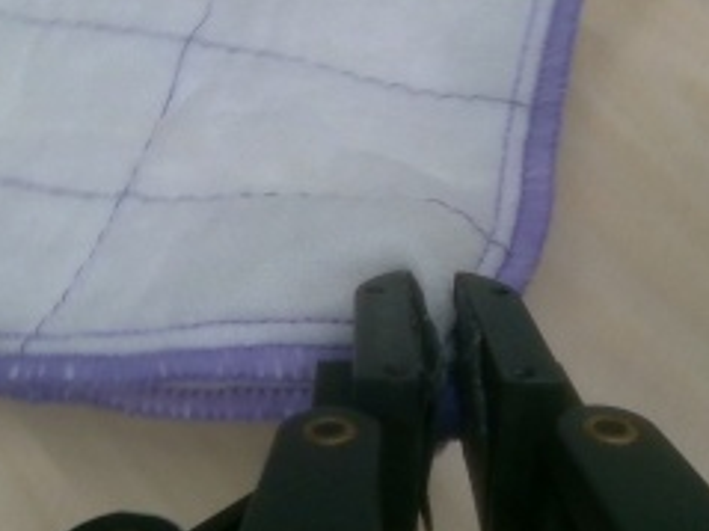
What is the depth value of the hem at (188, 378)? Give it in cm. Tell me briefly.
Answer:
Estimated at 10.6cm.
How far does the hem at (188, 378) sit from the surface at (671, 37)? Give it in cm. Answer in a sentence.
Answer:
It's about 15.8cm.
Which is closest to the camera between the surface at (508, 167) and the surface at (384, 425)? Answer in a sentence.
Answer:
That would be the surface at (384, 425).
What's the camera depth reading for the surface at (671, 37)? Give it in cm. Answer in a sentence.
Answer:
I'd say 17.7cm.
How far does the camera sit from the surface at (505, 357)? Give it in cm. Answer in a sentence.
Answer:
I'd say 7.9cm.
